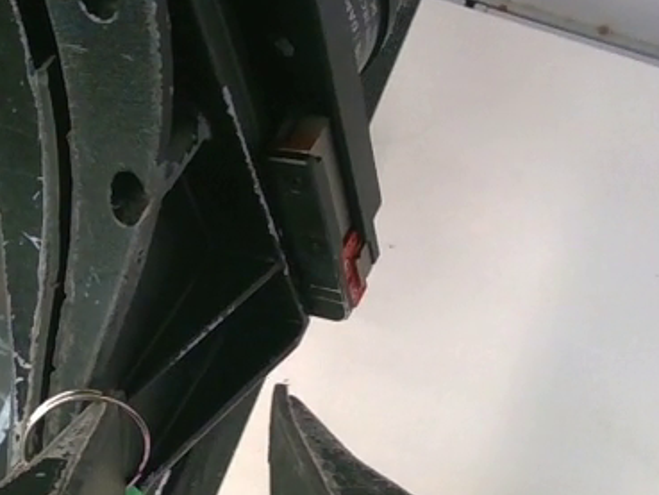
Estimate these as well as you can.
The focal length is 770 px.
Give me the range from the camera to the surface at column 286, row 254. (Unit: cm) 16.6cm
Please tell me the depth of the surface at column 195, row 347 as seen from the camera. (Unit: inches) 6.5in
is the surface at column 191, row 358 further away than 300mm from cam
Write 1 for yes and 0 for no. 0
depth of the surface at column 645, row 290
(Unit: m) 0.608m
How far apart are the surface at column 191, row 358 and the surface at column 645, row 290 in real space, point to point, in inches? 20.2in
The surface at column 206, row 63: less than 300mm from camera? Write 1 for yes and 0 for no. 1
